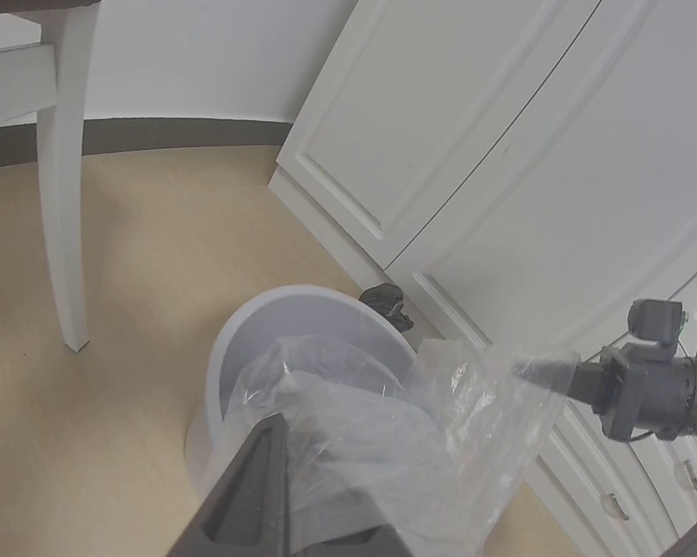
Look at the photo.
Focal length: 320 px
checking depth order, pixel (491,330) or pixel (533,225) nearer the camera?
A) pixel (491,330)
B) pixel (533,225)
Answer: B
checking depth order, pixel (19,214) or pixel (76,219) nearer the camera?
A) pixel (19,214)
B) pixel (76,219)
Answer: B
Not the pixel distance, the real one: how far is pixel (491,330) from pixel (189,2)?
A) 90.3 centimetres
B) 42.2 centimetres
Answer: A
How far off is pixel (551,168) from whoever took this picture?
A) 47.7 centimetres
B) 22.1 centimetres
C) 222.6 centimetres
D) 103.1 centimetres
Answer: A
